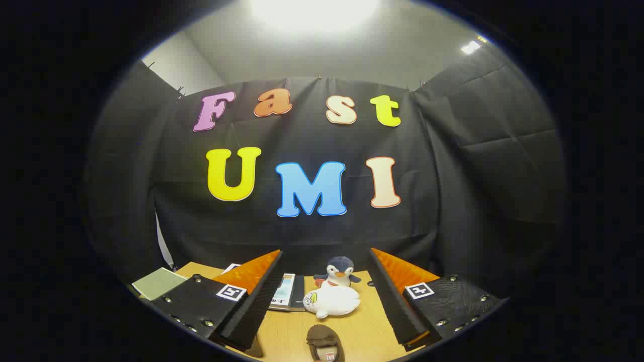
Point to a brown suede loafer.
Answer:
[326, 343]

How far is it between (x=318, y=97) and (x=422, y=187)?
2.836 ft

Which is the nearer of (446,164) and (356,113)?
(446,164)

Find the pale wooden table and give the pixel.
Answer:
(362, 327)

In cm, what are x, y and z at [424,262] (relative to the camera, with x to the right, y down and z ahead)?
(55.7, 49.8, 74.9)

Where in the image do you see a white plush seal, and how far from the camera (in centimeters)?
(333, 301), 39.0 centimeters

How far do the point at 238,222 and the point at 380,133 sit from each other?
3.176 feet

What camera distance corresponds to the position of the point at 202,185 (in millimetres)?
727

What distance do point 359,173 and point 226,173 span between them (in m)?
0.710

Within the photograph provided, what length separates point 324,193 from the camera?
811 millimetres

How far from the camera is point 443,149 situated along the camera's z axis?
0.786 metres

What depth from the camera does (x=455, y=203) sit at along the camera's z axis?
67.3 cm

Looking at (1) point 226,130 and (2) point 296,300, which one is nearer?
(2) point 296,300

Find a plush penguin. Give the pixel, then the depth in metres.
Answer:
(339, 271), 0.488 metres

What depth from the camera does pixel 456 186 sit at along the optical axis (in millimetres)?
679

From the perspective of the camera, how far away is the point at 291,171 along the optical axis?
800mm

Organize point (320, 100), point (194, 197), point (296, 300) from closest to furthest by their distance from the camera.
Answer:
point (296, 300)
point (194, 197)
point (320, 100)

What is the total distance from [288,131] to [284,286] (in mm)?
839

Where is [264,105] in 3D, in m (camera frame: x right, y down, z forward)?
(-0.384, -0.565, 0.824)

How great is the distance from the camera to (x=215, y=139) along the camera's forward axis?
29.96 inches

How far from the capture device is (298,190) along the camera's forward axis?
31.34 inches
